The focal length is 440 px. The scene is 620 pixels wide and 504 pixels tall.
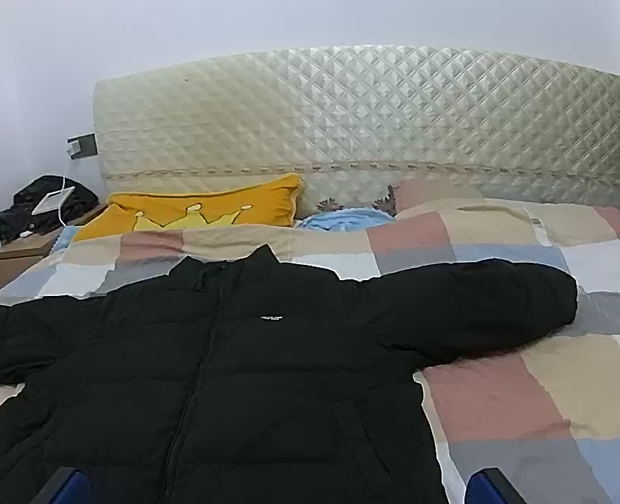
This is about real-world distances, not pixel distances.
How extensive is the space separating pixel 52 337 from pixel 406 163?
101.4 cm

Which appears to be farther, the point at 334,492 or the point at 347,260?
the point at 347,260

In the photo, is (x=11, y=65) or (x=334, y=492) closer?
(x=334, y=492)

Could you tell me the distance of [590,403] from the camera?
513 millimetres

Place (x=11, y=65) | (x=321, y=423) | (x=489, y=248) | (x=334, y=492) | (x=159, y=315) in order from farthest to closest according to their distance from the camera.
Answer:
1. (x=11, y=65)
2. (x=489, y=248)
3. (x=159, y=315)
4. (x=321, y=423)
5. (x=334, y=492)

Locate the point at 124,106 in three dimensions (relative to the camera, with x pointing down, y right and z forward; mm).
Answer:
(-508, -595, 1335)

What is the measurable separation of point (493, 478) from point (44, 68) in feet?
6.125

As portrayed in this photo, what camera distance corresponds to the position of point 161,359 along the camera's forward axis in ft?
1.942

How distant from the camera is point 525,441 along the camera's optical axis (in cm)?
46.1

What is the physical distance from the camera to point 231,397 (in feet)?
1.617

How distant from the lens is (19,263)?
4.071 feet

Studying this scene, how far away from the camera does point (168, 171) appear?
1376 millimetres

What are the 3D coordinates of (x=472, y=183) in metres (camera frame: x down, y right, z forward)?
(-0.213, 0.471, 1.230)

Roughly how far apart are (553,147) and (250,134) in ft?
2.931

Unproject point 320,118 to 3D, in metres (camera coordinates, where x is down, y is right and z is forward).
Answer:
(-0.393, 0.033, 1.261)

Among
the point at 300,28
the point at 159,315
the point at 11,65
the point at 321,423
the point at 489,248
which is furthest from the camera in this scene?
the point at 11,65

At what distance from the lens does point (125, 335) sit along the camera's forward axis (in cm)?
66.8

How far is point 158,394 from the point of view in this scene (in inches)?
20.05

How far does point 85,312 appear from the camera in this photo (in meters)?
0.727

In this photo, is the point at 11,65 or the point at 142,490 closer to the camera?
the point at 142,490

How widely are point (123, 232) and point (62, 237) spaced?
34.4 centimetres

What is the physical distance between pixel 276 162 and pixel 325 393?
36.61 inches

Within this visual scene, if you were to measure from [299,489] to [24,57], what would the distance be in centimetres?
183.4
